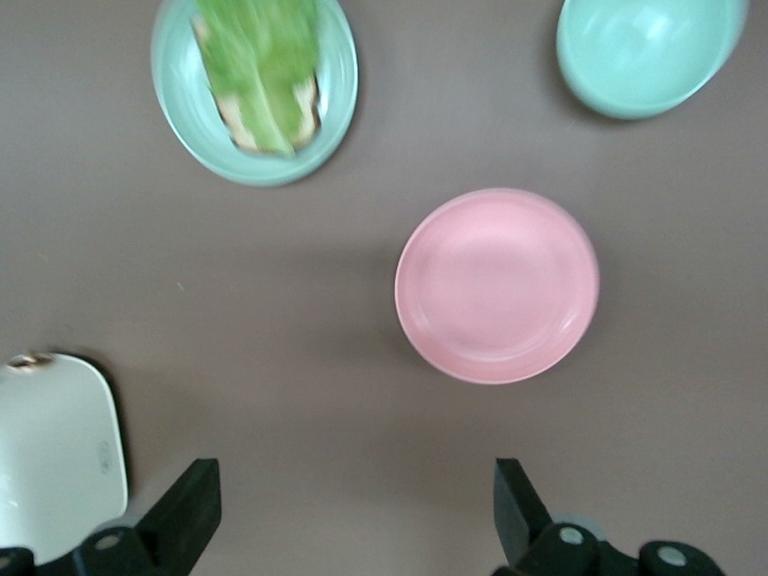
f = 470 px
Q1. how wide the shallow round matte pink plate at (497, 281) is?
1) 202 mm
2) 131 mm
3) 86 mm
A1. 1) 202 mm

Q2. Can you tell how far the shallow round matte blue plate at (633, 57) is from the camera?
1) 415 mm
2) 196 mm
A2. 1) 415 mm

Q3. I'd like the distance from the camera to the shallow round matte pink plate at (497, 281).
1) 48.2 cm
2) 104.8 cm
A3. 1) 48.2 cm

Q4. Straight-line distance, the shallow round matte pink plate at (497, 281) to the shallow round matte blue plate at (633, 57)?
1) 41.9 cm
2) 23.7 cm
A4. 2) 23.7 cm

